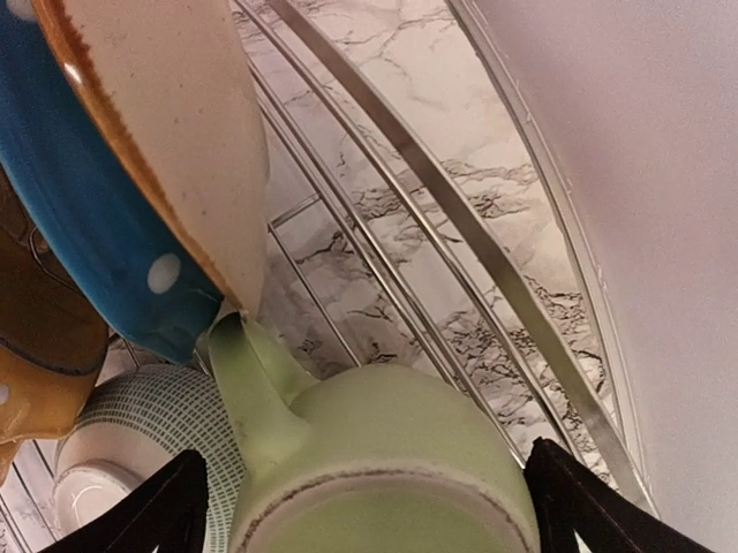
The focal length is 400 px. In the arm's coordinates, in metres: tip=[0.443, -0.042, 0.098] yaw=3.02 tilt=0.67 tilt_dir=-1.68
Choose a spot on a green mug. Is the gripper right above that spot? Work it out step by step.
Green mug: at (373, 460)
Where the gripper would land: (364, 475)
Offset right in the image ~ 0.002 m
Offset up in the image ~ 0.013 m
Image right, in the arm's axes = (cos(yaw), sin(yaw)) = (cos(3.02), sin(3.02)) = (-0.993, 0.121)
Image up, in the arm's axes = (-sin(yaw), cos(yaw)) = (-0.121, -0.993)
Move = offset right * image right + offset up * image up = 0.002 * (-0.993, 0.121) + 0.013 * (-0.121, -0.993) = (-0.004, -0.013) m
Target = tip + move = (0.443, -0.042) + (-0.004, -0.013) = (0.439, -0.055) m
Distance to move = sqrt((-0.004)**2 + (-0.013)**2) = 0.014 m
Lined up (within 0.02 m)? 0.014 < 0.02, so yes
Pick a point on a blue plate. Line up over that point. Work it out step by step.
Blue plate: at (100, 227)
Where the gripper would land: (364, 475)
Offset right in the image ~ -0.038 m
Offset up in the image ~ 0.049 m
Image right, in the arm's axes = (cos(yaw), sin(yaw)) = (cos(3.02), sin(3.02)) = (-0.993, 0.121)
Image up, in the arm's axes = (-sin(yaw), cos(yaw)) = (-0.121, -0.993)
Move = offset right * image right + offset up * image up = -0.038 * (-0.993, 0.121) + 0.049 * (-0.121, -0.993) = (0.032, -0.053) m
Target = tip + move = (0.443, -0.042) + (0.032, -0.053) = (0.475, -0.095) m
Distance to move = sqrt(0.032**2 + (-0.053)**2) = 0.062 m
Already lined up (within 0.02 m)? 0.062 >= 0.02, so no
